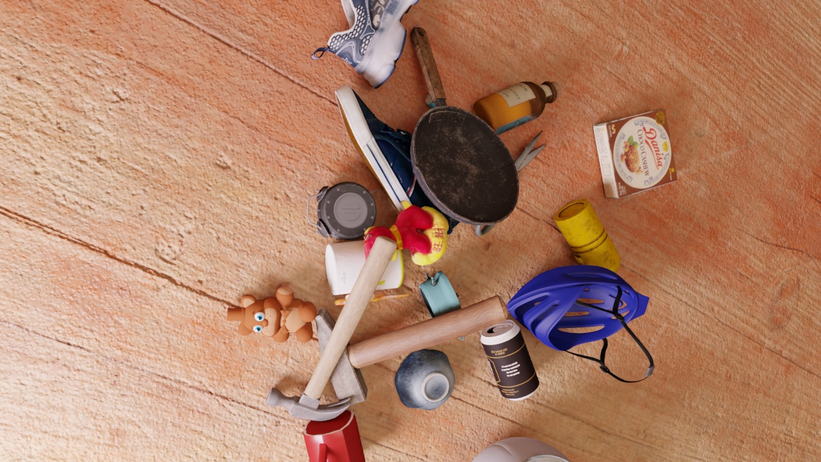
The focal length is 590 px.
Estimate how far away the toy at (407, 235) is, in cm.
87.7
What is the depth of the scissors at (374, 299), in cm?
94.0
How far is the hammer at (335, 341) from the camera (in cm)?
87.4
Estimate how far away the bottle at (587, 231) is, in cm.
108.3
